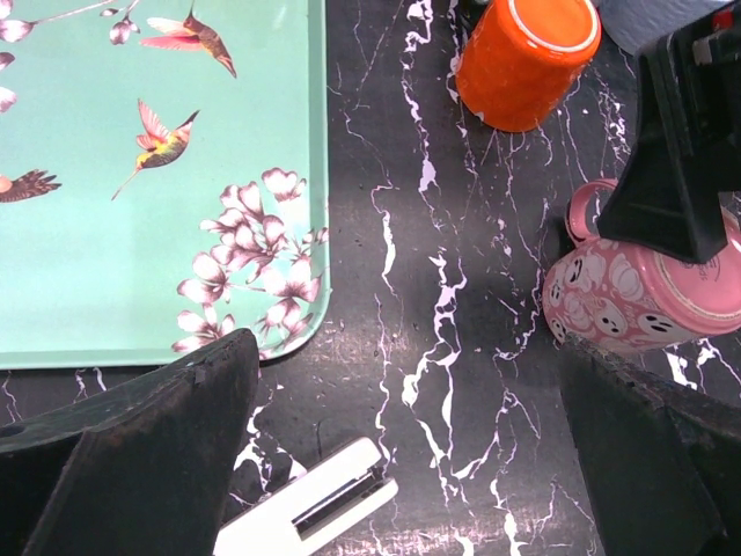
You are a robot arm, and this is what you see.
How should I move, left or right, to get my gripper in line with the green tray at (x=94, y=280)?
Left.

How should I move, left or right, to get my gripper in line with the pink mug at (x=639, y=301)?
Right.

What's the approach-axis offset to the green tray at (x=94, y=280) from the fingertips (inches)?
About 4.4 in.

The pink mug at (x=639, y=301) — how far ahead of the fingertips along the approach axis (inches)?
About 3.5 in.

